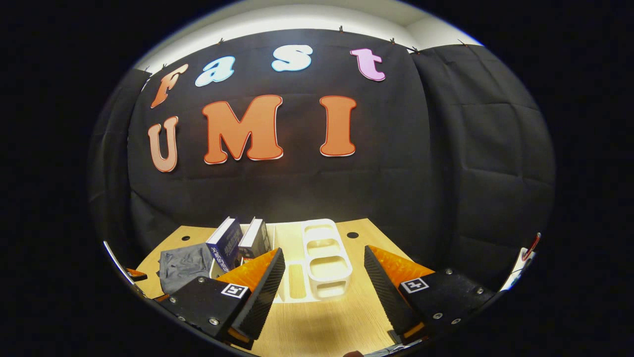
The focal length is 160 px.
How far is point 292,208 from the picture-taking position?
0.698 m

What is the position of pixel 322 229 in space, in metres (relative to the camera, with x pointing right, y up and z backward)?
(0.014, -0.151, -0.431)

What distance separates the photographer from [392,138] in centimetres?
65.1

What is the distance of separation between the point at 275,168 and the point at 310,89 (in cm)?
39.4

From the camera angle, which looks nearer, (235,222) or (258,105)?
(235,222)

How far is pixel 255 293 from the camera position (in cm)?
6.6

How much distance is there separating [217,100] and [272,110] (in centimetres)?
25.9

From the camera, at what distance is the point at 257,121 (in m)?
0.539

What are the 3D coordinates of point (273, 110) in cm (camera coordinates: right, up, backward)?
(-17.1, 31.1, -53.3)

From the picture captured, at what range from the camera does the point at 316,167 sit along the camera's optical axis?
64.7cm

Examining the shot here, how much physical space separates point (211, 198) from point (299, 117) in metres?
0.570

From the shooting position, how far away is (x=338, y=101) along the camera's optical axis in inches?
22.02

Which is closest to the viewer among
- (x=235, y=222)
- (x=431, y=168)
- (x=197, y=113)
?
(x=235, y=222)

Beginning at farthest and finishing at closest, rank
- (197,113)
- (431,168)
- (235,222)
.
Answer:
(431,168), (197,113), (235,222)

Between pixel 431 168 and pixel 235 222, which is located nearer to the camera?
pixel 235 222

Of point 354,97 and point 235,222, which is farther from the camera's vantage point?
point 354,97

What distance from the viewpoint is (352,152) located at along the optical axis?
25.47 inches

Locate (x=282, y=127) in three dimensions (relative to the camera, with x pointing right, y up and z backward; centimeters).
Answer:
(-13.5, 23.9, -56.5)

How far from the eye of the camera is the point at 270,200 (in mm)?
667

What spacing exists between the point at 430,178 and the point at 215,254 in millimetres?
1032

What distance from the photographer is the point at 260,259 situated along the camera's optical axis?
0.115 meters

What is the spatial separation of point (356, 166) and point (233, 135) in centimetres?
53.8

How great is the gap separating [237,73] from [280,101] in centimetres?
28.1
